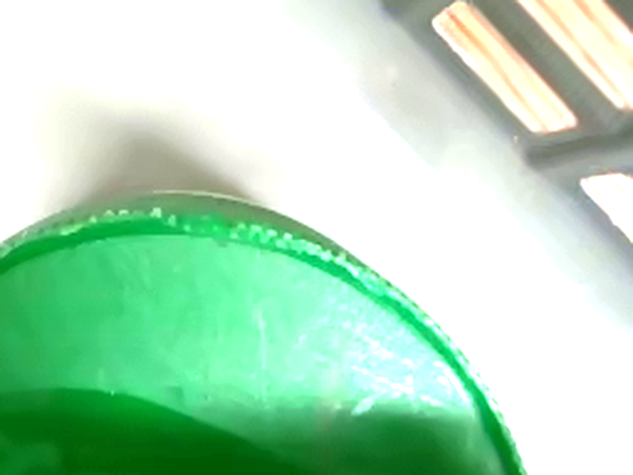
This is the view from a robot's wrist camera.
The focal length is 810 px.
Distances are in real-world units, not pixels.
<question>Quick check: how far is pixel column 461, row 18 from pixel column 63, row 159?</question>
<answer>7.2 cm</answer>
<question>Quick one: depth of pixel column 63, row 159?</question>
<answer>Close to 14.3 cm.</answer>
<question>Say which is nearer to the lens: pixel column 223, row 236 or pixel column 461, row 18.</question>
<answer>Pixel column 223, row 236, by the look of it.</answer>
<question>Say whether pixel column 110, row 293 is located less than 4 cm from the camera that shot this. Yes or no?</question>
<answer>No.</answer>
